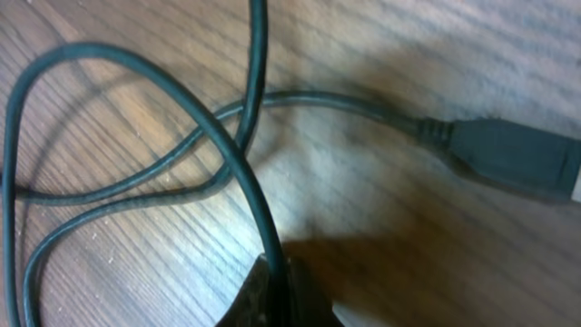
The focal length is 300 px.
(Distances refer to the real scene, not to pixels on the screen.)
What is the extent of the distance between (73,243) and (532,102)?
0.177m

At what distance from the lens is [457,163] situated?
8.3 centimetres

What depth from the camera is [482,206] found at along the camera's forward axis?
0.269 ft

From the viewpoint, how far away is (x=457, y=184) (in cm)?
8.3

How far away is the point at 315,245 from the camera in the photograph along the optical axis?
97 millimetres

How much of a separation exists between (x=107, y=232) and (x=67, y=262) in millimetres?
30

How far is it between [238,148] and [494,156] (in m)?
0.069

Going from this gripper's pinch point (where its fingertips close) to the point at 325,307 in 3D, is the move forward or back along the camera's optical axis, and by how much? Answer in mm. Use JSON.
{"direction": "back", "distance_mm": 32}

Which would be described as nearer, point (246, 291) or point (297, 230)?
point (246, 291)

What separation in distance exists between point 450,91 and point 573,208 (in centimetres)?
4.3

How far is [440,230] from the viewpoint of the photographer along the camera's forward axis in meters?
0.086

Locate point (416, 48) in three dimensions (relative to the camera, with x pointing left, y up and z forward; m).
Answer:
(-0.037, 0.032, 0.084)

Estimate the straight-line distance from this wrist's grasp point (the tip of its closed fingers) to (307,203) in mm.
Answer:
22

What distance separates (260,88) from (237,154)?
2.5 centimetres

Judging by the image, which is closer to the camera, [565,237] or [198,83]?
[565,237]

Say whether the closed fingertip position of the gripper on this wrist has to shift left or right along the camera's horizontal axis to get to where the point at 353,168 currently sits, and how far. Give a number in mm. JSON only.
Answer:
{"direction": "right", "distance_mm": 21}

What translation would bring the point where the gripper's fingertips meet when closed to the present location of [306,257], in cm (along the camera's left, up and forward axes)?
(-0.6, 0.3, 0.4)

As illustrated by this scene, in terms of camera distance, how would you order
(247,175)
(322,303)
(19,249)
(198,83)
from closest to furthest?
(322,303) → (247,175) → (198,83) → (19,249)

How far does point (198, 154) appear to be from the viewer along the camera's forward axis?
108mm

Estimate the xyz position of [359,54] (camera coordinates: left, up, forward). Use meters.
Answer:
(-0.022, 0.033, 0.088)

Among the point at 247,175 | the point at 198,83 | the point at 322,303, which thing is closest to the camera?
the point at 322,303

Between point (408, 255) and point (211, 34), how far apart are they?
0.319 feet

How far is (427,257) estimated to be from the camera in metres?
0.087

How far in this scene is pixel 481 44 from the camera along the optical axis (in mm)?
79

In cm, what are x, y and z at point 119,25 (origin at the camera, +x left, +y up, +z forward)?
(6.5, 5.3, 11.4)

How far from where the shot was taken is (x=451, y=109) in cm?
8.2

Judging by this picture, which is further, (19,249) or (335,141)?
(19,249)
